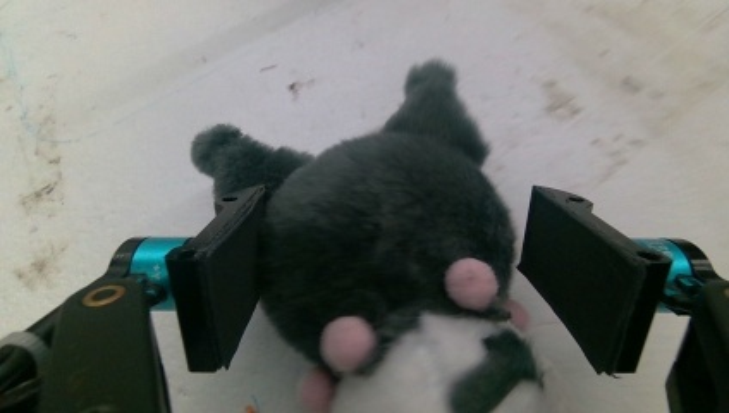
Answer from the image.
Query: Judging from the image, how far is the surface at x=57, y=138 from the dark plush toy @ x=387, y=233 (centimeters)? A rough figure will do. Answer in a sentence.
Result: The surface at x=57, y=138 and the dark plush toy @ x=387, y=233 are 19 centimetres apart.
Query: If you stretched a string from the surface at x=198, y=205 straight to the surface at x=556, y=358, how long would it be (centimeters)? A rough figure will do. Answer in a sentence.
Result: The 3D distance between the surface at x=198, y=205 and the surface at x=556, y=358 comes to 14 centimetres.
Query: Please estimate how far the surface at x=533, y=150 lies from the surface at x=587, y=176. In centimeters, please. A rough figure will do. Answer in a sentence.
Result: A straight line from the surface at x=533, y=150 to the surface at x=587, y=176 would be 2 centimetres long.
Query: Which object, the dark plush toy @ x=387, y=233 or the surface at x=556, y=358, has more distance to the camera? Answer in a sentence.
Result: Depth comparison of the dark plush toy @ x=387, y=233 and the surface at x=556, y=358: the farther is the surface at x=556, y=358.
